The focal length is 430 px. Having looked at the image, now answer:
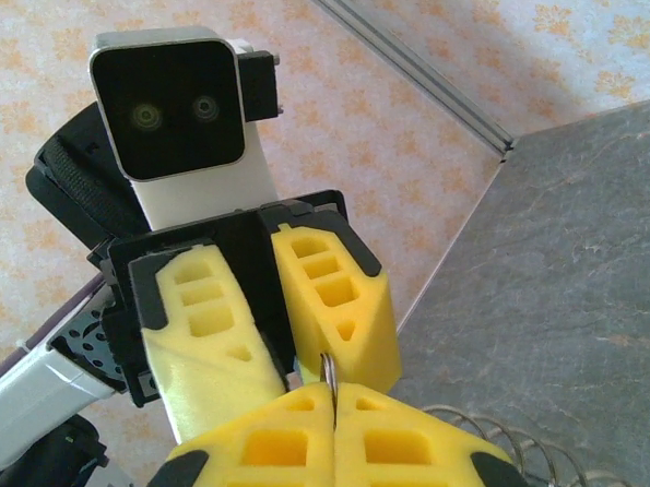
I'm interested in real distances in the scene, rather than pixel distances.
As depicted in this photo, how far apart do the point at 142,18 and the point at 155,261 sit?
0.735 m

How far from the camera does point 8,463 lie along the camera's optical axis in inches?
14.34

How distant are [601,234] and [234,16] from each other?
0.660m

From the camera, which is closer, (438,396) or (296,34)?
(438,396)

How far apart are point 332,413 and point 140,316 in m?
0.059

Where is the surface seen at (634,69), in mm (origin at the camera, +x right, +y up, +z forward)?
(384, 216, 512)

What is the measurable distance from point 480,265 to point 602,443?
33.1 cm

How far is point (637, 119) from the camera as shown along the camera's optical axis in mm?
529

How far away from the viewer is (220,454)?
64 mm

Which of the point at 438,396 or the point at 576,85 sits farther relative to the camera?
the point at 576,85

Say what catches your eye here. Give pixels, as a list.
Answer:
- wire coil (509, 449)

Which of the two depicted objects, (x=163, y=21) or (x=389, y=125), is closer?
(x=163, y=21)

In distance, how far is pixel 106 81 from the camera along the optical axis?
0.435 ft

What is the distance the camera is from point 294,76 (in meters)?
0.766

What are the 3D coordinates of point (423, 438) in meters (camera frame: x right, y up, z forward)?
(0.016, -0.032, 0.069)

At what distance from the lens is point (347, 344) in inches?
3.95

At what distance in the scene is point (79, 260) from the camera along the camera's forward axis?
2.372 ft

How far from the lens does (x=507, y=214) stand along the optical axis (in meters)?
0.665
